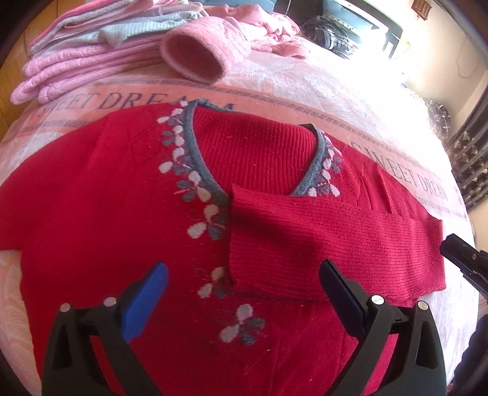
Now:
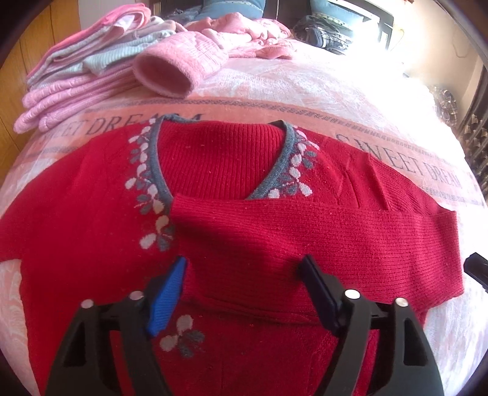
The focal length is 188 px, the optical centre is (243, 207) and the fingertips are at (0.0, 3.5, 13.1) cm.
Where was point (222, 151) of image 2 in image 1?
[265, 146]
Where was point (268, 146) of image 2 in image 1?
[305, 147]
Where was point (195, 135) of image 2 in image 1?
[237, 126]
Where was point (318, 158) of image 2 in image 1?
[343, 164]
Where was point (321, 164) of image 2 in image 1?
[345, 170]
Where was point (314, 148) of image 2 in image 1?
[338, 154]
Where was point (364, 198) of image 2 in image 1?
[375, 201]
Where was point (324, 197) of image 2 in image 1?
[348, 198]
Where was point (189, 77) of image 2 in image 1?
[222, 65]
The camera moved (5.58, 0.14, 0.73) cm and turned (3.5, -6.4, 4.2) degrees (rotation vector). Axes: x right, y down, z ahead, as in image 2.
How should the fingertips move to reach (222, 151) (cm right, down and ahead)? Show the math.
In image 1: (265, 146)
Lens distortion: small
Without the rotation = (265, 146) rotated by (-3.5, 6.4, -4.2) degrees = (282, 155)
Disparity in x = 282 − 222 = 60 px
Pixels from centre = 282 − 243 = 39 px
Depth = (focal length × move right − pixels from centre × move ahead) / disparity = (188 × 5.58 − 39 × 0.73) / 60 = (1049.04 − 28.47) / 60 = 1020.57 / 60 = 17.0 cm
Right of the camera ≈ -2.0 cm
Down from the camera ≈ -5.2 cm
Offset = (right, down, depth) − fingertips = (-2.0, -5.2, 17.0) − (0.0, 3.5, 13.1) = (-2.0, -8.7, 3.9) cm
Between the fingers? no
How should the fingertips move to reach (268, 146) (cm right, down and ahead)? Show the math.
In image 1: (305, 147)
Lens distortion: too large to triangulate
Depth by eye ≈ 16.7 cm
Right of the camera ≈ 2.3 cm
Down from the camera ≈ -5.7 cm
Offset = (right, down, depth) − fingertips = (2.3, -5.7, 16.7) − (0.0, 3.5, 13.1) = (2.3, -9.2, 3.6) cm
Between the fingers? no
